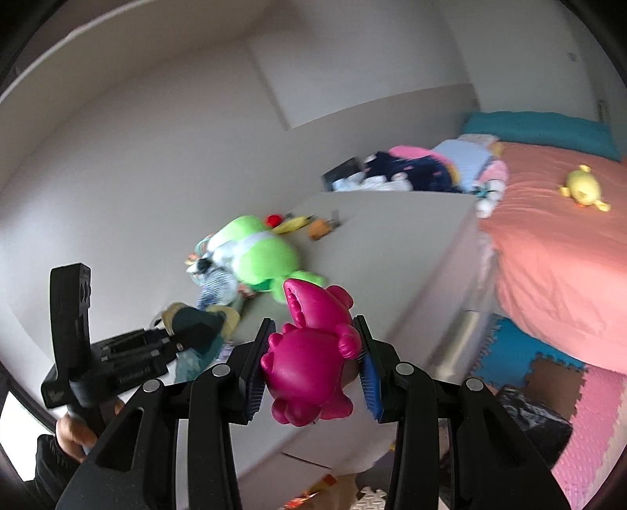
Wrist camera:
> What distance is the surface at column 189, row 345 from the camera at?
6.9 inches
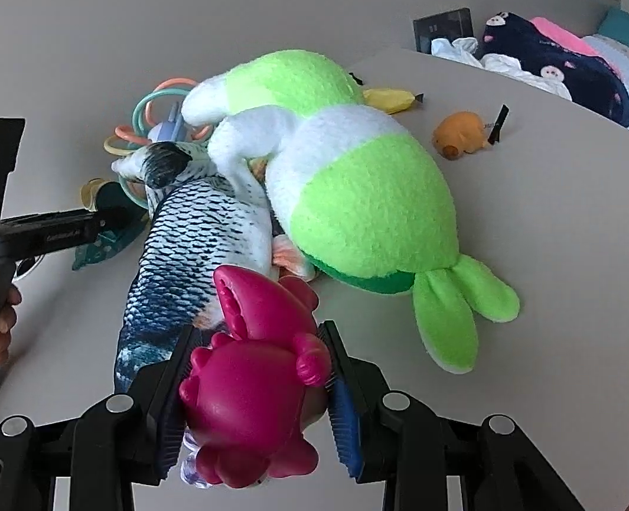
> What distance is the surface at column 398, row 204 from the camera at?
6.3 inches
